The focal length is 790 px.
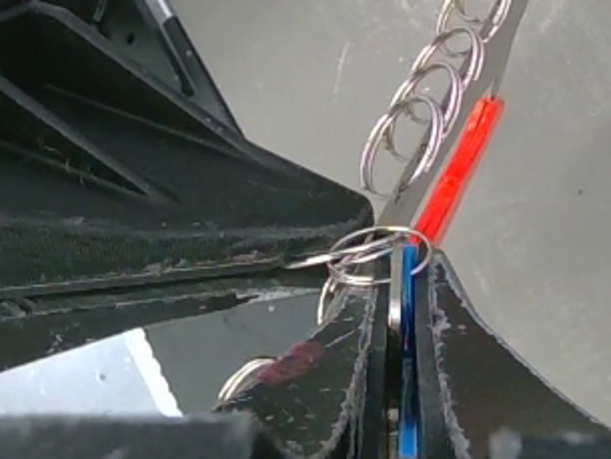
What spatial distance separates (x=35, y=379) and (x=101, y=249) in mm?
424

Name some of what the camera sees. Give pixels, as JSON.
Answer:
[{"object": "blue key", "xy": [409, 361]}]

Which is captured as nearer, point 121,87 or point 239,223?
point 239,223

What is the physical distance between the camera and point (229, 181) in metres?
0.15

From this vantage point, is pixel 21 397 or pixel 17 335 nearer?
pixel 17 335

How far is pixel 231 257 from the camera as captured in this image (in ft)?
0.45

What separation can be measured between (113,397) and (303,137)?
196 millimetres

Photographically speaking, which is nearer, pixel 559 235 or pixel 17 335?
pixel 17 335

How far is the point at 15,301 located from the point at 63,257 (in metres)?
0.01

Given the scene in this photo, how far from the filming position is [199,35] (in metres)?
0.46

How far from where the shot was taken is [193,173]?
150 mm

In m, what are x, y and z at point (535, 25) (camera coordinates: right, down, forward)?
(0.109, -0.097, 0.355)

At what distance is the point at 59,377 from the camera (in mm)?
513

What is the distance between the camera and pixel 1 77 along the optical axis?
0.479 ft

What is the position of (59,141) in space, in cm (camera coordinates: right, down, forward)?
(-4.3, -1.6, 14.4)

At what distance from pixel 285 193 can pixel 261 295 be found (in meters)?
0.02

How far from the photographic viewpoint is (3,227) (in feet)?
0.40

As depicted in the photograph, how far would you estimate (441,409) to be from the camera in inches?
3.10
